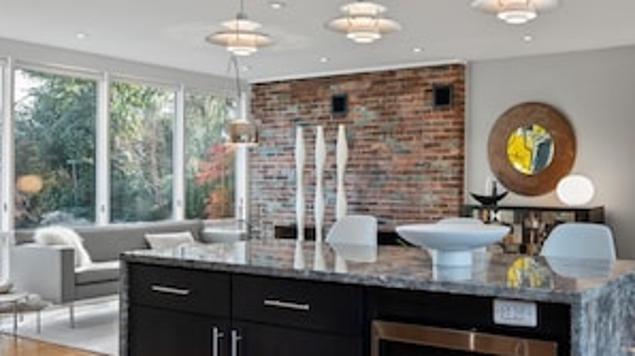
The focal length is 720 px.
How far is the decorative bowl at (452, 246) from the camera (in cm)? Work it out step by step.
Edge pixels: (396, 231), (509, 231)
Actual size: about 39.4 cm
Apparent size = 509 - 396 = 113 px
Depth = focal length * actual size / apparent size = 720 * 39.4 / 113 = 251.0 cm
